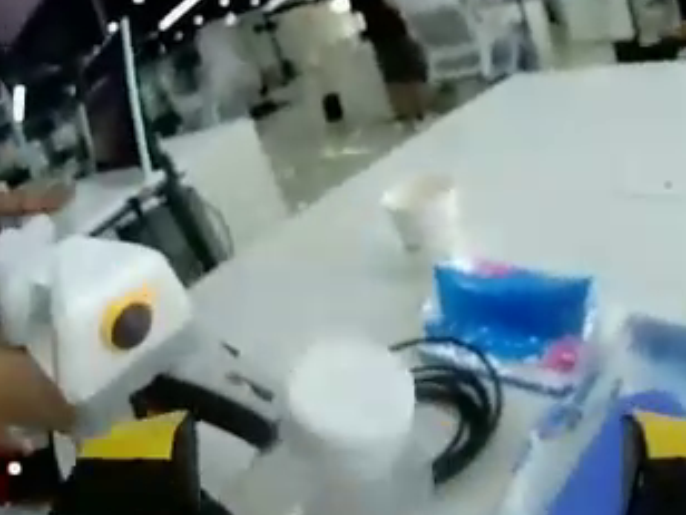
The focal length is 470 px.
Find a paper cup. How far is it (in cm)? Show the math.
Location: (424, 208)
Edges: (397, 234), (456, 204)
Apparent size = sqrt((456 - 397)^2 + (234 - 204)^2) = 66 px
Actual size: about 5.9 cm
Distance = focal length * actual size / apparent size = 470 * 5.9 / 66 = 42.0 cm
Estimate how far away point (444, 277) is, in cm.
35.4
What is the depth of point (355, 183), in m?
0.757
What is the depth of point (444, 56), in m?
2.902
